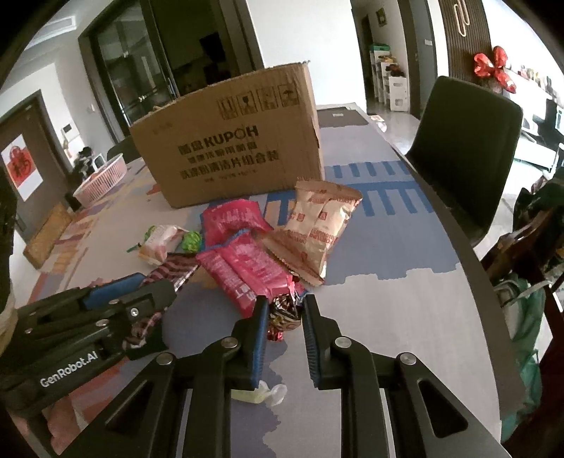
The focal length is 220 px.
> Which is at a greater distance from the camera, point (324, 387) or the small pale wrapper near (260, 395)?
The small pale wrapper near (260, 395) is more distant.
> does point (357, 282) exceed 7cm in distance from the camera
yes
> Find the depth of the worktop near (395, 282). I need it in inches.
The worktop near (395, 282) sits about 6.1in away.
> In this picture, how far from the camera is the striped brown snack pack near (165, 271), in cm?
15.7cm from the camera.
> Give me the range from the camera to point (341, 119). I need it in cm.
The camera is 44.4cm from point (341, 119).
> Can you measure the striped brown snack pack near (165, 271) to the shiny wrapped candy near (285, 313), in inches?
Just about 4.2in.
